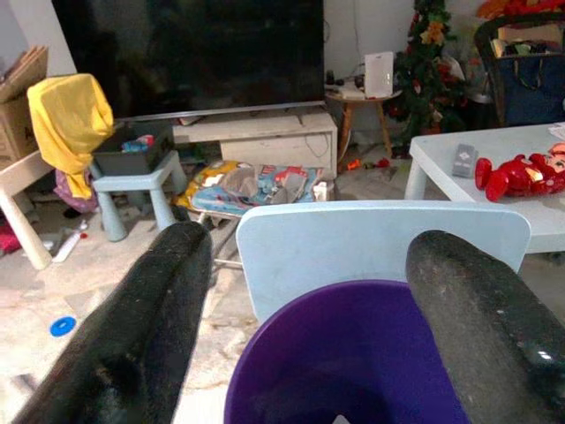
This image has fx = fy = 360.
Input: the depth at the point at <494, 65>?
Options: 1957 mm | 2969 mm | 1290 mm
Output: 1290 mm
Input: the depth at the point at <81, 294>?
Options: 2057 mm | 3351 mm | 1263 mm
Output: 1263 mm
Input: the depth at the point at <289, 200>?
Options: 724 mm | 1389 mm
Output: 1389 mm
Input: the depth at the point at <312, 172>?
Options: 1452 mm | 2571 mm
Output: 1452 mm
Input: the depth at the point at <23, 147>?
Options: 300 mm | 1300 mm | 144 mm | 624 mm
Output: 1300 mm
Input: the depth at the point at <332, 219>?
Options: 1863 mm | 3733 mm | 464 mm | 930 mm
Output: 464 mm
